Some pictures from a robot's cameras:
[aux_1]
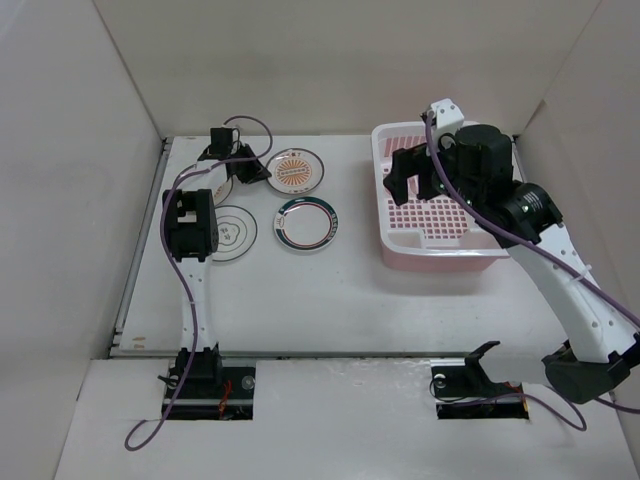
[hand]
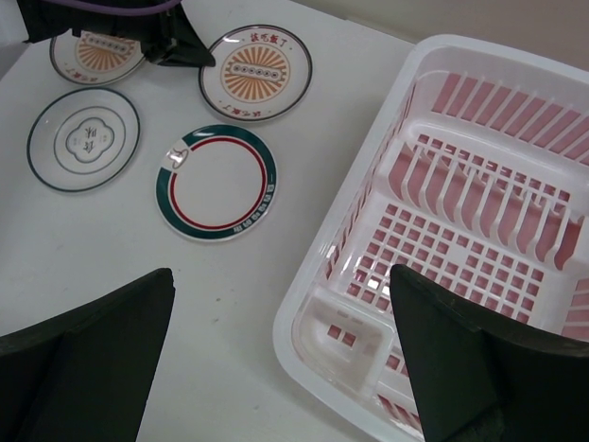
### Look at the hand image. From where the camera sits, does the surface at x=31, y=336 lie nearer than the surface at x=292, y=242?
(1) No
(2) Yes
2

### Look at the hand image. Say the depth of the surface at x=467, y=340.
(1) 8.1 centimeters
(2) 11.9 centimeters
1

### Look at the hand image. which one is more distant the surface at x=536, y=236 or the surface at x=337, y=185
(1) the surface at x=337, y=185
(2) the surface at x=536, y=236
1

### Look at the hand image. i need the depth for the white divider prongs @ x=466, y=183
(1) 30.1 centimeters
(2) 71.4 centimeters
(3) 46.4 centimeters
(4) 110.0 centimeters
3

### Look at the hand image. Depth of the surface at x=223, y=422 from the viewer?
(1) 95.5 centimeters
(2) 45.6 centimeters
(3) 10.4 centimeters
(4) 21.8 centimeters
2

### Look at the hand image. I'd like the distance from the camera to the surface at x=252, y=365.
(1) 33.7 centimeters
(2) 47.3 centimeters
2

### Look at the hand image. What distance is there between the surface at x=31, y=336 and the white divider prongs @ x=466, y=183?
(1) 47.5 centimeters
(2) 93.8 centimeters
1

